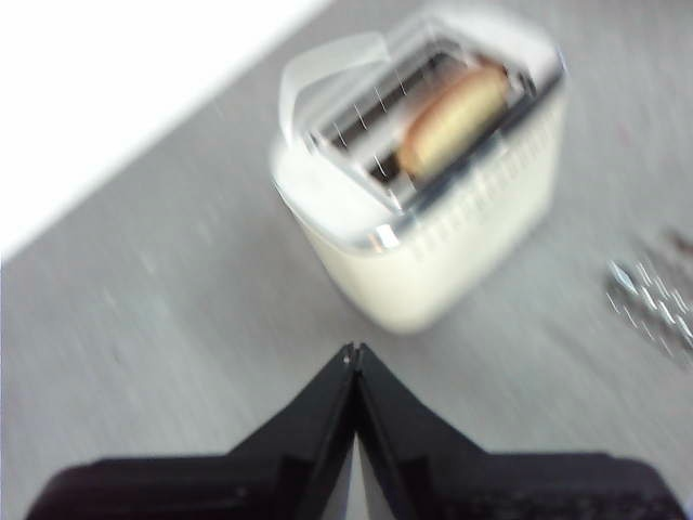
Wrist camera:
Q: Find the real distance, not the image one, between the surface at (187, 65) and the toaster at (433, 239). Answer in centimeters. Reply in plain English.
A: The distance separating the surface at (187, 65) and the toaster at (433, 239) is roughly 54.4 centimeters.
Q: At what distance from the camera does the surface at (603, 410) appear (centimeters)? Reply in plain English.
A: Looking through the camera, the surface at (603, 410) is about 43.6 centimeters away.
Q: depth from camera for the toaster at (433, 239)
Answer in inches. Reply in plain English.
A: The toaster at (433, 239) appears at a camera distance of 15.4 inches.
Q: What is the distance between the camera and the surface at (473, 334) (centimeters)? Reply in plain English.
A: The surface at (473, 334) is at a depth of 49.6 centimeters.
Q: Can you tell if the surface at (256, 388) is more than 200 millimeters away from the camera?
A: yes
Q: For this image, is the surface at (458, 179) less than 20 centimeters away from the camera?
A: no
